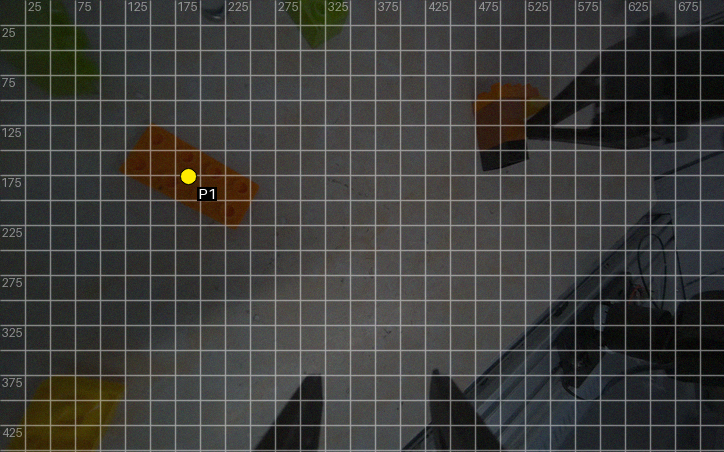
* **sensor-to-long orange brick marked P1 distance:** 14.8 cm
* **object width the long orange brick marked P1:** 3.1 cm
